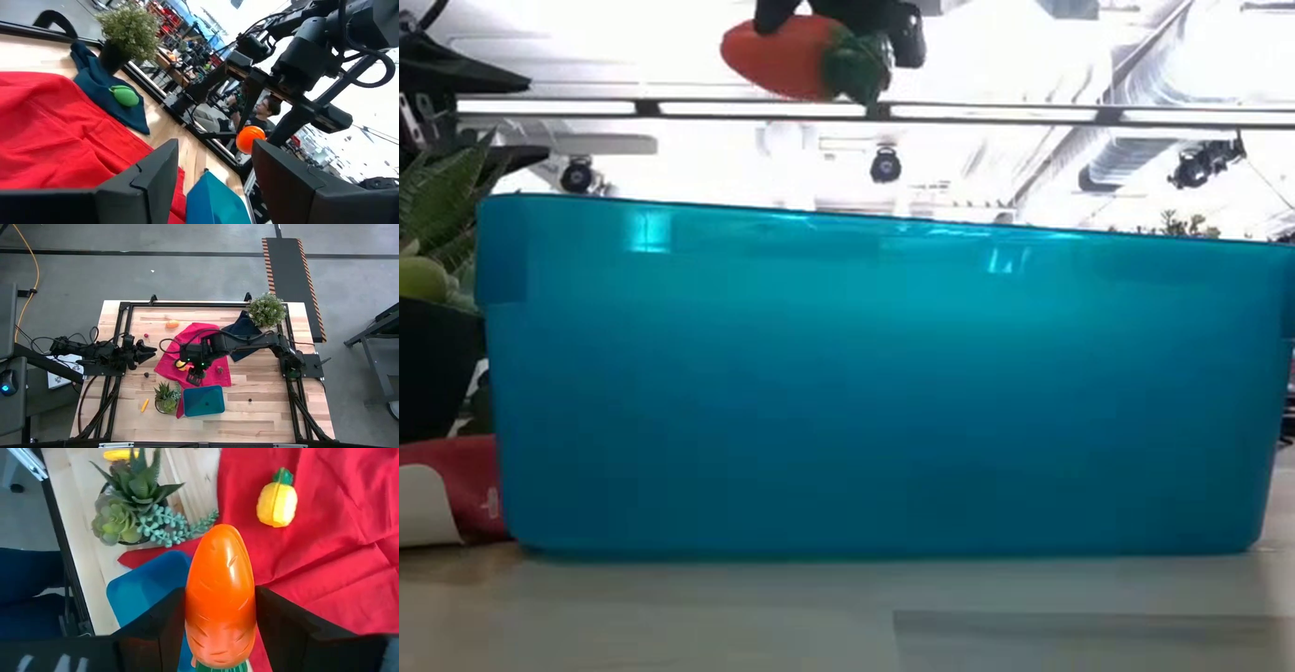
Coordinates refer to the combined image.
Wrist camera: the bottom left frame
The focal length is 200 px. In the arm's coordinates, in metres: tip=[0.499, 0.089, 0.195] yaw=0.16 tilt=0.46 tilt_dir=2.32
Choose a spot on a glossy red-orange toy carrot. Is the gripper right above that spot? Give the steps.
Glossy red-orange toy carrot: pixel (220, 594)
Going straight down, the gripper lands at: (222, 594)
Error right in the picture ≈ 0.003 m
Error up in the picture ≈ 0.004 m
Picture right, in the arm's axes = (cos(yaw), sin(yaw)) = (cos(0.16), sin(0.16)) = (0.987, 0.159)
Picture up, in the arm's axes = (-sin(yaw), cos(yaw)) = (-0.159, 0.987)
Move = error right · picture right + error up · picture up = 0.003 · (0.987, 0.159) + 0.004 · (-0.159, 0.987) = (0.002, 0.004) m
Goal = tip + move = (0.499, 0.089) + (0.002, 0.004) = (0.501, 0.093) m
Length of the move = √(0.002² + 0.004²) = 0.004 m
Lined up (within 0.02 m)? 0.004 < 0.02, so yes
